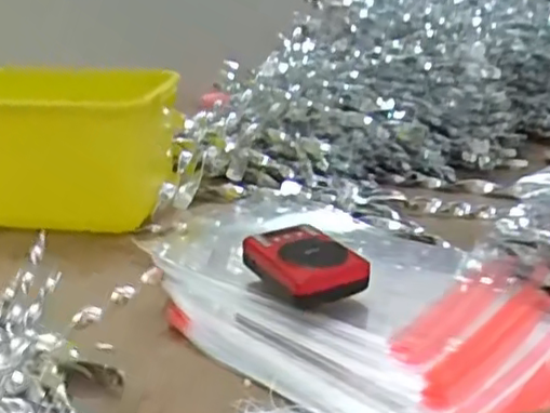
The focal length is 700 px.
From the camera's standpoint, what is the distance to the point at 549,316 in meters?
0.692

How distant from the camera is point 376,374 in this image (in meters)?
0.607

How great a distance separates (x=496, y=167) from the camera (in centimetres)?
124.5

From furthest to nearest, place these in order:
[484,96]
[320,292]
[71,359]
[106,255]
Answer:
[484,96]
[106,255]
[320,292]
[71,359]

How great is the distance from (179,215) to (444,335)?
0.453 metres

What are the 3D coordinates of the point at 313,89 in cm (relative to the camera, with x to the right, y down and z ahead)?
(6.3, -18.9, 113.0)

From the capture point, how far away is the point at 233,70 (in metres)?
1.222

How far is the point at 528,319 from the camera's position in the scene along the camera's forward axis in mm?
689

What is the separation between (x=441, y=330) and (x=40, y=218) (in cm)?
59.4

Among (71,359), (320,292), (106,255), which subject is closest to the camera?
(71,359)

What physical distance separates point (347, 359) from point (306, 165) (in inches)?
19.96

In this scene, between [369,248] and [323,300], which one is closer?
[323,300]

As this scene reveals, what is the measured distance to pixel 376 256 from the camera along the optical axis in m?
0.872

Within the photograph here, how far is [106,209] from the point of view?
39.33 inches

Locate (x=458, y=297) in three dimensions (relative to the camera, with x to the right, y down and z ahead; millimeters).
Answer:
(192, 95, 737)

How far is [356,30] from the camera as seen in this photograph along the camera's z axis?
4.119ft

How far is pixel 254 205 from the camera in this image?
40.19 inches

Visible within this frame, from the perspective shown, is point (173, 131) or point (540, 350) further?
point (173, 131)

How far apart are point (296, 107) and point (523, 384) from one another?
0.627 metres

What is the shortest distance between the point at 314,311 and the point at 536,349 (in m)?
0.206

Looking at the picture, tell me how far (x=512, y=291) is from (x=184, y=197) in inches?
19.10

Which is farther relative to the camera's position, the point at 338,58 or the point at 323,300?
the point at 338,58

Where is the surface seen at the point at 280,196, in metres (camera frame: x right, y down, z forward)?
(0.008, -0.015, 1.021)
